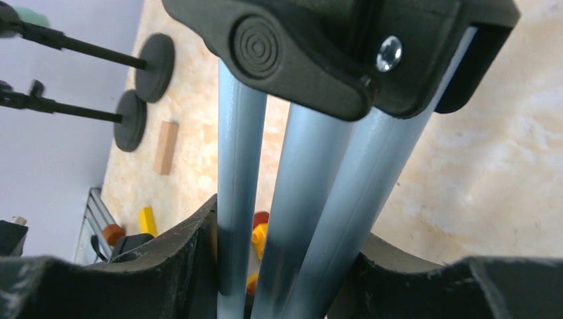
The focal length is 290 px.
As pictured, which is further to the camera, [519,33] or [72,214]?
[72,214]

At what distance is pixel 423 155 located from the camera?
0.627 ft

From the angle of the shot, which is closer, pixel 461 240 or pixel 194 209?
pixel 461 240

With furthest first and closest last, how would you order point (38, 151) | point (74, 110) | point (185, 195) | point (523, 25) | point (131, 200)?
point (38, 151), point (131, 200), point (74, 110), point (185, 195), point (523, 25)

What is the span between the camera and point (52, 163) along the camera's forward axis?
0.58 m

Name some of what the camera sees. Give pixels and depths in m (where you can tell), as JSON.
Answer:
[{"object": "stand", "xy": [262, 235]}, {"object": "black clamp", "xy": [299, 54], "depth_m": 0.047}]

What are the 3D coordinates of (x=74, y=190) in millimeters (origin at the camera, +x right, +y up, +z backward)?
(-456, -64, -626)

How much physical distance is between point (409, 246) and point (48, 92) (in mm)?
655

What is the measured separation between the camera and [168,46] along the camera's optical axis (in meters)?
0.43

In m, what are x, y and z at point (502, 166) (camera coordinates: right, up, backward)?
(0.126, -0.003, -0.162)

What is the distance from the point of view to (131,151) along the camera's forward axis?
50.6 cm

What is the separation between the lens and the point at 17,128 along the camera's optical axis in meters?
0.52

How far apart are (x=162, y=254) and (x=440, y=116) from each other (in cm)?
18.3

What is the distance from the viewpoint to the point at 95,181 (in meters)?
0.65

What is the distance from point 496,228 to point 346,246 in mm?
142

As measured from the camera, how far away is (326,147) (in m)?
0.06

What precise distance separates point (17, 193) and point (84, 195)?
11.4cm

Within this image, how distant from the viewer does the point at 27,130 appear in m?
0.53
